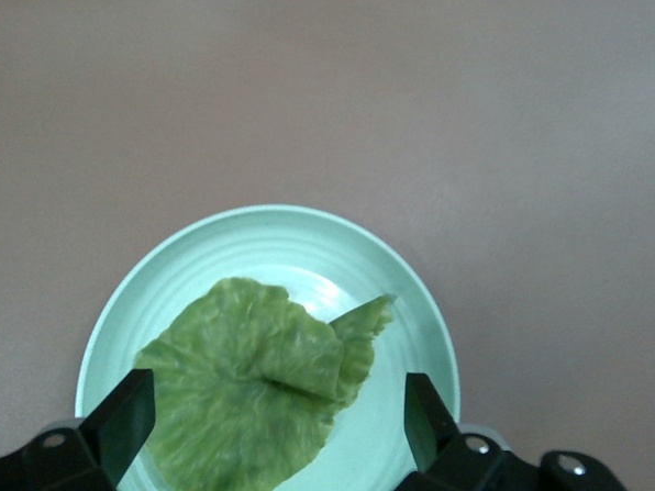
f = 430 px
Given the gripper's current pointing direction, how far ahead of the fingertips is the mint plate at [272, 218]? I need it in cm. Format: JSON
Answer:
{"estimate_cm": 10.2}
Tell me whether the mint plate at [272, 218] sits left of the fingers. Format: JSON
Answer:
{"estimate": true}
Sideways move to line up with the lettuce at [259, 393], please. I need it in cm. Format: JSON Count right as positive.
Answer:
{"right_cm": -1.5}
